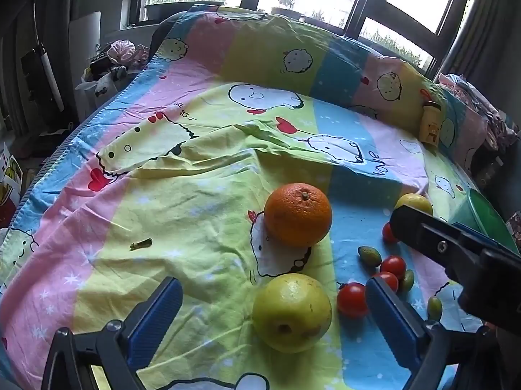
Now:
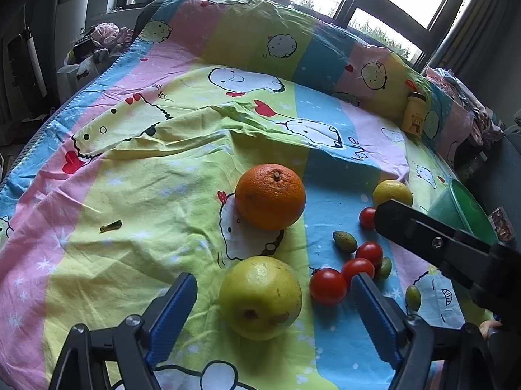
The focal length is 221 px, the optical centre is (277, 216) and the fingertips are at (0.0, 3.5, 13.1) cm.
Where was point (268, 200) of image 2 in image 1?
[297, 219]
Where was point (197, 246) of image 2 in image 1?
[231, 265]
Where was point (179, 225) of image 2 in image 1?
[211, 244]
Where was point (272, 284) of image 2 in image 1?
[305, 300]
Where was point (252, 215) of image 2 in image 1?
[281, 233]
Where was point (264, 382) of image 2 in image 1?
out of view
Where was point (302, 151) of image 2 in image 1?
[326, 168]
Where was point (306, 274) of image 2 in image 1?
[333, 288]
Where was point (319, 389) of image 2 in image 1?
out of view
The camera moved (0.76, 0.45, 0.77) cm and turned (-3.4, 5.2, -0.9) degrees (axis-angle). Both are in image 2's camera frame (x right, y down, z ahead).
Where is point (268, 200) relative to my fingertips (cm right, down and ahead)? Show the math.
In image 1: (297, 219)
Lens distortion: small
Corrected for the turn = (297, 219) rotated by (3.4, -5.2, 0.9) degrees = (277, 206)
Disparity in x = 277 − 268 = 9 px, too small to triangulate
Depth by eye ≈ 17.8 cm
Right of the camera = (x − centre x) × depth / focal length = (268 − 277) × 17.8 / 221 = -0.7 cm
Down from the camera = (y − centre y) × depth / focal length = (200 − 216) × 17.8 / 221 = -1.3 cm
Offset = (right, down, depth) − fingertips = (-0.7, -1.3, 17.8) − (0.0, 3.5, 13.1) = (-0.7, -4.8, 4.7) cm
Would closing now pinch that exact spot? no
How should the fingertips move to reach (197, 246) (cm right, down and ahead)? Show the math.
In image 1: (231, 265)
Lens distortion: too large to triangulate
Depth by eye ≈ 14.4 cm
Right of the camera ≈ -5.5 cm
Down from the camera ≈ 2.1 cm
Offset = (right, down, depth) − fingertips = (-5.5, 2.1, 14.4) − (0.0, 3.5, 13.1) = (-5.5, -1.4, 1.3) cm
Would closing now pinch that exact spot? no
